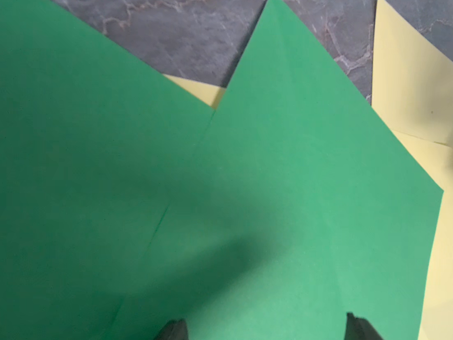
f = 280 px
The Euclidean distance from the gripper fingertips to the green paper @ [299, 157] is 7.4 centimetres.
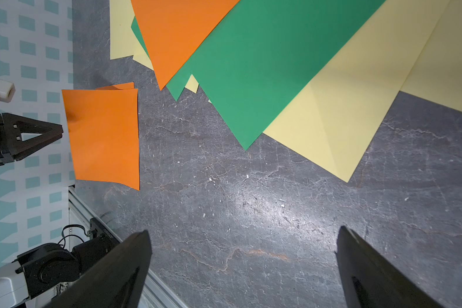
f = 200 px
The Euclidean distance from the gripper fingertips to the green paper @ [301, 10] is 20.8 centimetres.
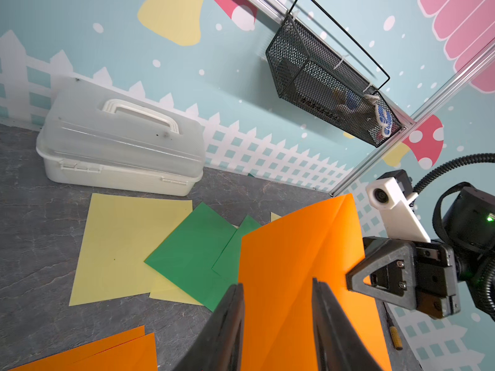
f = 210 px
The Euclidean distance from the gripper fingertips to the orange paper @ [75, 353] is 36.1 centimetres.
